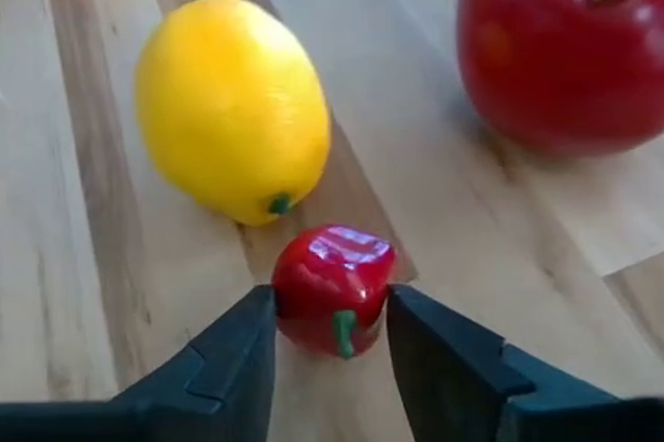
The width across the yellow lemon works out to 5.9 cm.
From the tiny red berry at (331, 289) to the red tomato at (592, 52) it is 7.6 cm.
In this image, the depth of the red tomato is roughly 10.1 cm.
